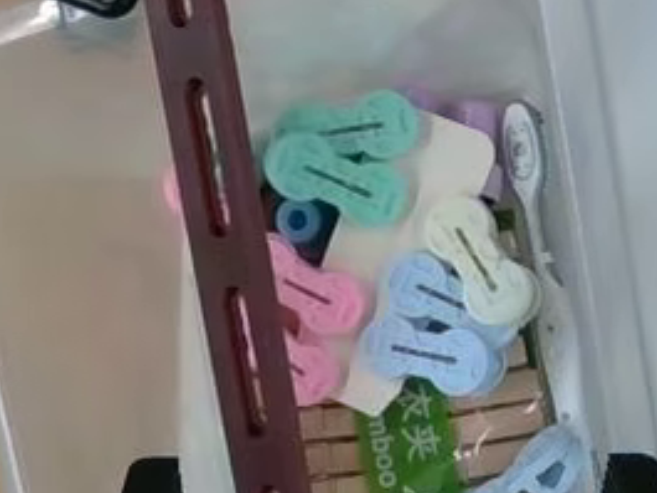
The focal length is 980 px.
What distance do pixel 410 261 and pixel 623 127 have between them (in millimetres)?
97

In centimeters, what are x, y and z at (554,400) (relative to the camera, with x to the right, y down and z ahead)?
(9.1, 6.2, 38.6)

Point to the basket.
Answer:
(8,239)

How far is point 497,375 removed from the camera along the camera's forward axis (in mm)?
374

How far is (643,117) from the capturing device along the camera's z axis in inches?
15.05

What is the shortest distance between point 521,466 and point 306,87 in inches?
6.91

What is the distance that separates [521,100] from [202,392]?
0.18 meters

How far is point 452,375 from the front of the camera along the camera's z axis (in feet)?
1.21

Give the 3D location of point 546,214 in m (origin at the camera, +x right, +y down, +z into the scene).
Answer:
(0.086, -0.012, 0.387)

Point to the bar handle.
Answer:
(239,310)

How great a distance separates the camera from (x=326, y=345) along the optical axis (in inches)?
15.33

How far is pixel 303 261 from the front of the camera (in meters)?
0.39

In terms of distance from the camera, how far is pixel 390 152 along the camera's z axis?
1.270 ft

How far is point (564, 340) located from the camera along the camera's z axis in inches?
15.00

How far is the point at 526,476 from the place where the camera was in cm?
37.0
